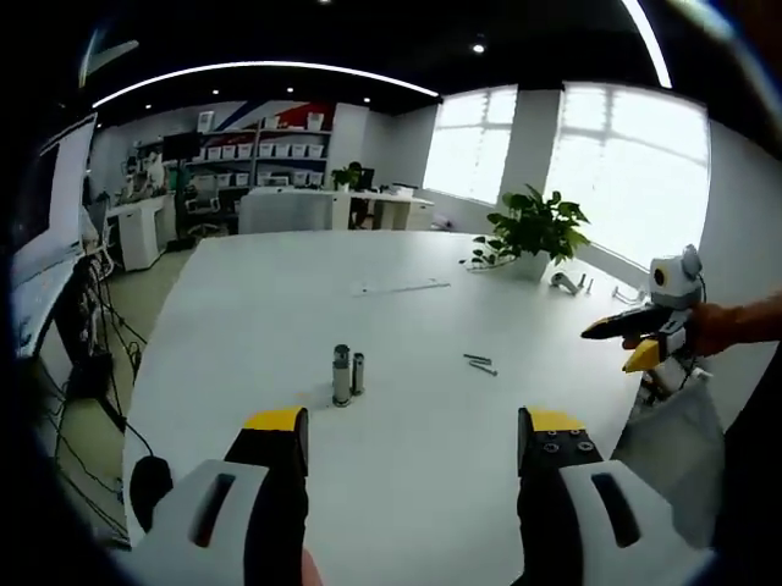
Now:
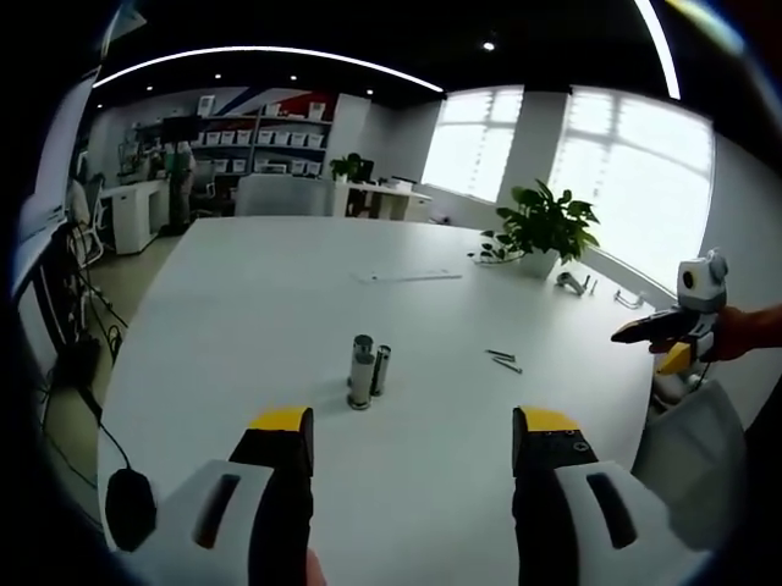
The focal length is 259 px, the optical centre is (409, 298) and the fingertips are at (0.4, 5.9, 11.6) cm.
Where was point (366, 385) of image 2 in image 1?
[346, 387]
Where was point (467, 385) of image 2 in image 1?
[444, 387]
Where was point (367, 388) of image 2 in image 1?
[347, 389]
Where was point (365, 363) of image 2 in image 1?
[343, 368]
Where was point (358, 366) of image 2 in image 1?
[337, 371]
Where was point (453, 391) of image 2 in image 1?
[431, 392]
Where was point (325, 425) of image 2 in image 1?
[316, 422]
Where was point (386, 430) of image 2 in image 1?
[368, 426]
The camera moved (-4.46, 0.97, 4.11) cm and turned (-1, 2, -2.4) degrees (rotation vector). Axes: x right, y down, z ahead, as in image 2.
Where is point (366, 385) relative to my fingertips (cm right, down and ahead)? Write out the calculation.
In image 1: (346, 387)
Lens distortion: too large to triangulate
Estimated depth ≈ 24.5 cm
Right of the camera ≈ -4.2 cm
Down from the camera ≈ 8.8 cm
Offset = (right, down, depth) - fingertips = (-4.2, 8.8, 24.5) - (0.4, 5.9, 11.6) = (-4.6, 2.9, 12.9) cm
Between the fingers? no
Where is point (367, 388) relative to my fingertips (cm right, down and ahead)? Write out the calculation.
In image 1: (347, 389)
Lens distortion: too large to triangulate
Estimated depth ≈ 24.7 cm
Right of the camera ≈ -4.2 cm
Down from the camera ≈ 9.2 cm
Offset = (right, down, depth) - fingertips = (-4.2, 9.2, 24.7) - (0.4, 5.9, 11.6) = (-4.6, 3.3, 13.1) cm
Between the fingers? no
